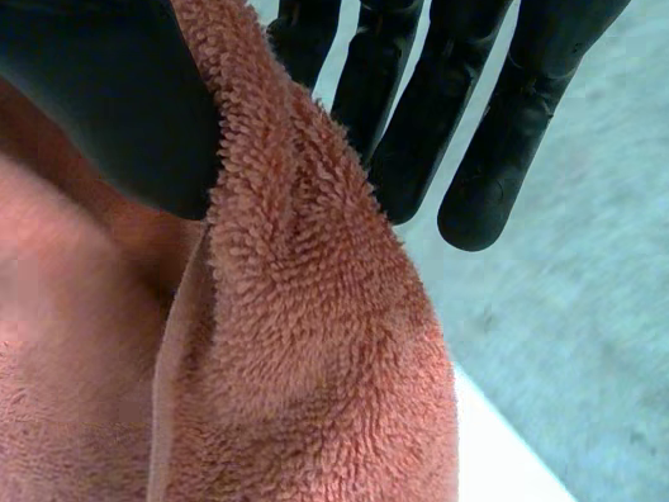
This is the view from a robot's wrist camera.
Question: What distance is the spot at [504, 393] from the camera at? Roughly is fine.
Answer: 26in

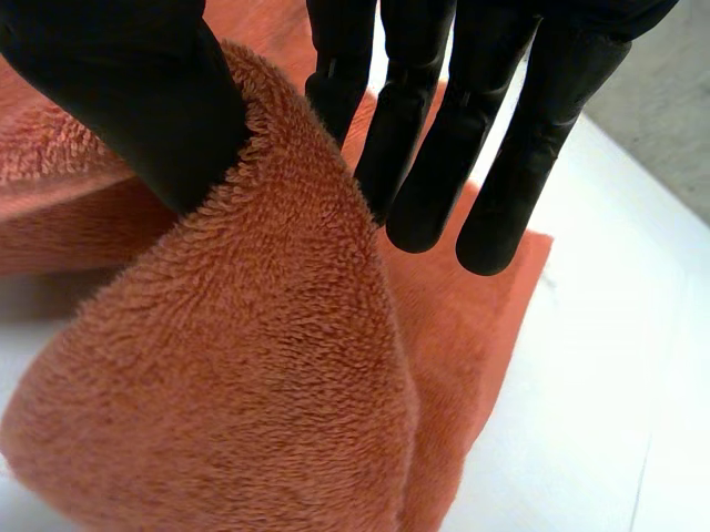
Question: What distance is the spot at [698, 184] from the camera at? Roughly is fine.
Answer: 22in

